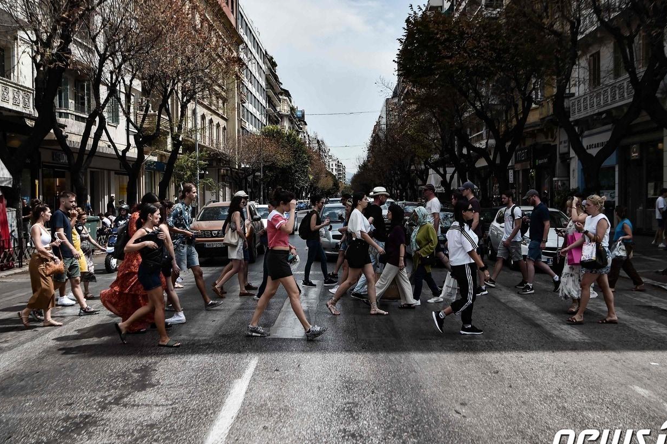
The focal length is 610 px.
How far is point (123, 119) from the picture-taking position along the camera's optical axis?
31041mm

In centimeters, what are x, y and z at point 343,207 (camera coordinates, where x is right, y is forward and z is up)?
(36, 2117, 50)

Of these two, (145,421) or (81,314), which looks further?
(81,314)

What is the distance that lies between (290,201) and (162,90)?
2075 centimetres

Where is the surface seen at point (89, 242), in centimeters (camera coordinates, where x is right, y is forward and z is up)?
(-426, 1060, -35)

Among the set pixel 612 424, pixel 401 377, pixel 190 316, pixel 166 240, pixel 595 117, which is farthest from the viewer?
pixel 595 117

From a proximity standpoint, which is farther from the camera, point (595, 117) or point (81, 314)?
point (595, 117)

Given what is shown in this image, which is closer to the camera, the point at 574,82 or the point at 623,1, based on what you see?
the point at 623,1

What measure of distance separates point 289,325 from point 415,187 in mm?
56711

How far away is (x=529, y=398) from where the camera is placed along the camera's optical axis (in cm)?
483

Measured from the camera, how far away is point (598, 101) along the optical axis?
76.9ft

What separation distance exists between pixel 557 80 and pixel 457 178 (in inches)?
1683

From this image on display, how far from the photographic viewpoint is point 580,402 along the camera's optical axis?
15.5 feet

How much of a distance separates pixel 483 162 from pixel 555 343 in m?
43.1

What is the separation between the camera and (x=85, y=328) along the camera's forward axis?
787cm

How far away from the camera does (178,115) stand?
40684 millimetres

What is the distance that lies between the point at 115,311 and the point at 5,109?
14567mm

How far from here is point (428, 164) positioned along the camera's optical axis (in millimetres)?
42277

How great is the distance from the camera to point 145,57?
20649mm

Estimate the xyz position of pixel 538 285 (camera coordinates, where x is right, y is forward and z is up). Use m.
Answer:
(3.94, 11.73, -1.22)

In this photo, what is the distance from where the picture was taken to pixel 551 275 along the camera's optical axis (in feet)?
35.7

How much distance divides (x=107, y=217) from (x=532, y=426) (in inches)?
793

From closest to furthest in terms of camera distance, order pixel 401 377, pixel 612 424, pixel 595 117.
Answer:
pixel 612 424 → pixel 401 377 → pixel 595 117
